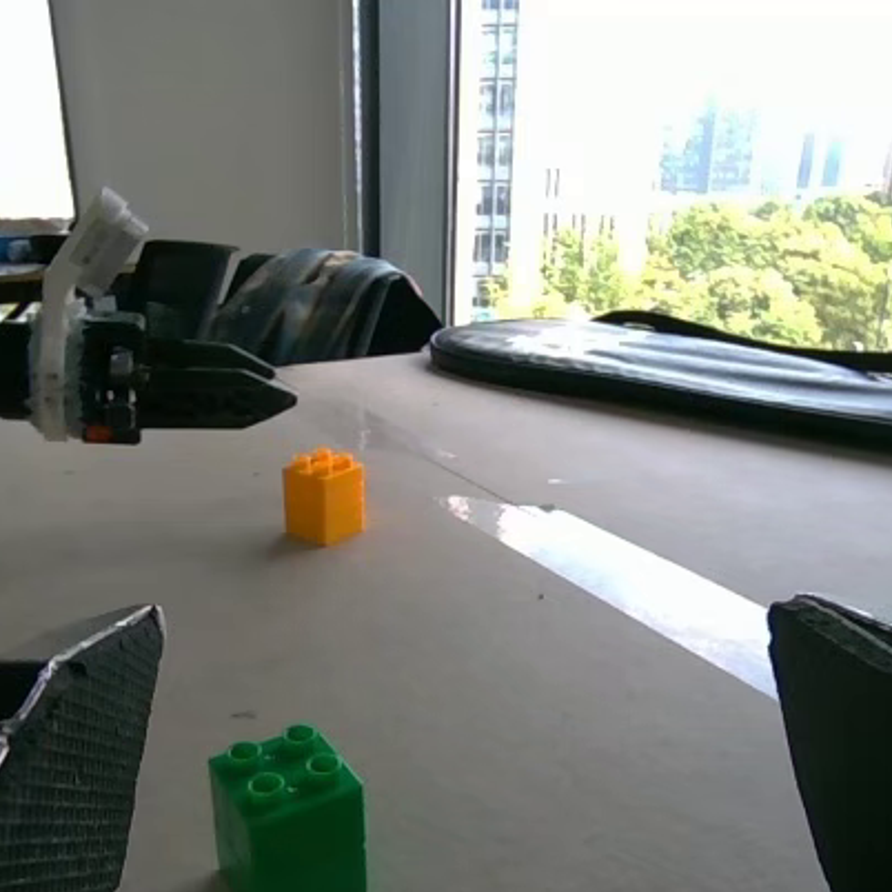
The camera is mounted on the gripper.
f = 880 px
Q: If the green cube at pixel 289,815 is the target, which direction of camera turn would correct the aim, left or right?
A: Left.
Q: Would turning the camera right swing it away from or toward the green cube at pixel 289,815?
A: Away from.
